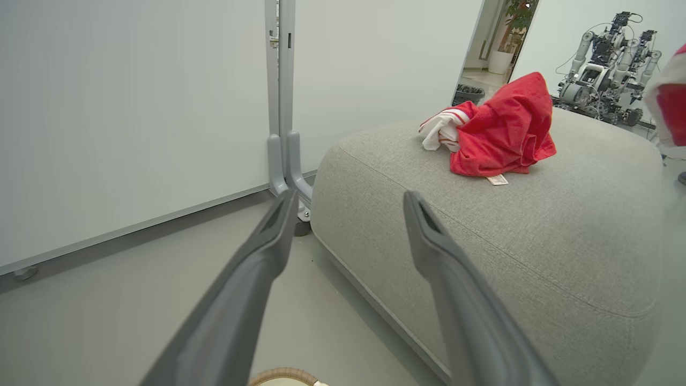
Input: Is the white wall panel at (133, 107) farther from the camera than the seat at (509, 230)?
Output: Yep
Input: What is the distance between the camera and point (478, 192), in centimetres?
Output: Close to 37.6 centimetres.
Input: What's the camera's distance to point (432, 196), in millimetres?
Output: 384 millimetres from the camera.
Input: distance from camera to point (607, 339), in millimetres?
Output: That's 250 millimetres.
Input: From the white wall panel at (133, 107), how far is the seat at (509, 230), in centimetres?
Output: 67.8 centimetres
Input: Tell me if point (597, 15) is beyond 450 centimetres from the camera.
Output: Nope
